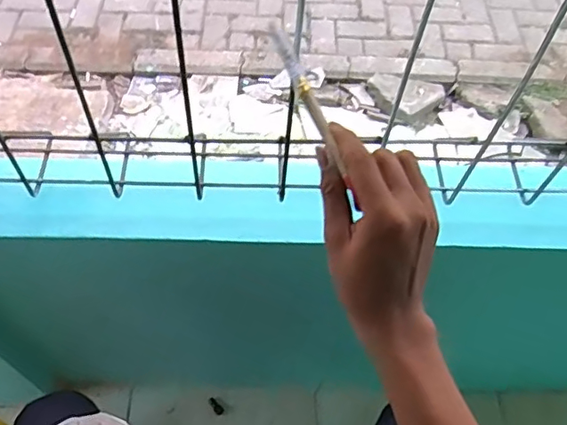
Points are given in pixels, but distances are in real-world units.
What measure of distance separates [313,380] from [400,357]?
2.772ft

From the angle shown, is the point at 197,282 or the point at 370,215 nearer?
the point at 370,215

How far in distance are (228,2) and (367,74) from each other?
0.654m

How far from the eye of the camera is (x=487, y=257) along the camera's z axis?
132.2 cm

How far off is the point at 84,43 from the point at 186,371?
145.1 centimetres

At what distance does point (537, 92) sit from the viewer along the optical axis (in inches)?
83.16

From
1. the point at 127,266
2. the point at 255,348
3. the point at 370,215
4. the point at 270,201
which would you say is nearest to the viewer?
the point at 370,215

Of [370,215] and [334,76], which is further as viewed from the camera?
[334,76]

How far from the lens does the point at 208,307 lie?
1150mm

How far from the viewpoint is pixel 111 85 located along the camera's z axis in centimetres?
198.6

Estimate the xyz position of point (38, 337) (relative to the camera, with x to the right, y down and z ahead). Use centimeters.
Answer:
(-47.5, 24.3, 103.0)

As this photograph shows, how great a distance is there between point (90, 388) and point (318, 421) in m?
0.489

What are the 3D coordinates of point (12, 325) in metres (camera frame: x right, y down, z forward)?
(-0.507, 0.212, 0.990)

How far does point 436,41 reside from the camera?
220.4 cm

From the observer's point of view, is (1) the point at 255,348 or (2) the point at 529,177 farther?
(1) the point at 255,348

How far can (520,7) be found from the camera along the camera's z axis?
7.662 feet

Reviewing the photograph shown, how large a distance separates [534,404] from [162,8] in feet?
6.182

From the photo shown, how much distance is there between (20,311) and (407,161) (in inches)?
33.80

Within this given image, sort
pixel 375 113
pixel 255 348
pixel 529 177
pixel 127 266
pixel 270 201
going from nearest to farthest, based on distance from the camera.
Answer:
pixel 270 201, pixel 529 177, pixel 127 266, pixel 255 348, pixel 375 113

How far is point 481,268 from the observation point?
4.382 feet

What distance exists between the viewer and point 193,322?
1147 mm

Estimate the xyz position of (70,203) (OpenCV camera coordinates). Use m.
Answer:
(-0.274, -0.012, 0.683)

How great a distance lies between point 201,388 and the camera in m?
1.167
